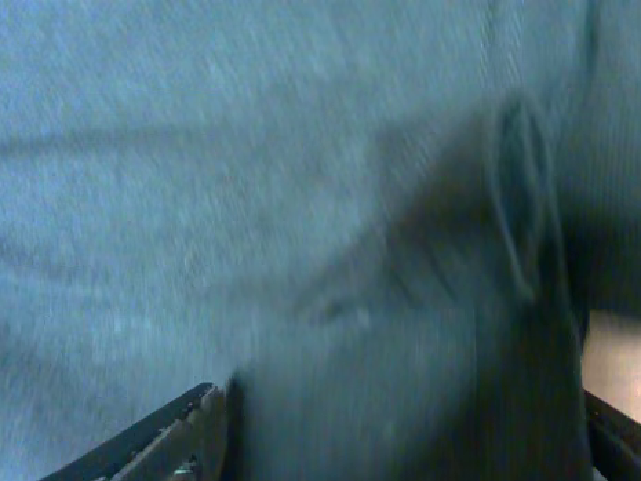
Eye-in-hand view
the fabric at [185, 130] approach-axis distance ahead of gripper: 3.8 cm
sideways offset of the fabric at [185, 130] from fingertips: 4.9 cm left
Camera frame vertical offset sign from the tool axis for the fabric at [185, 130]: Up
